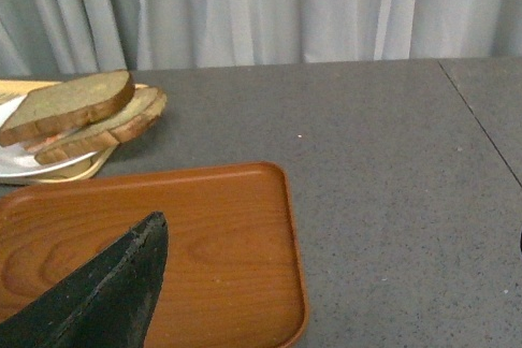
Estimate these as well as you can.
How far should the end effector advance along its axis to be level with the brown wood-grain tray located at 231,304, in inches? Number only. 6.0
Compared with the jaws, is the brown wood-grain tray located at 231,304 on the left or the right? left
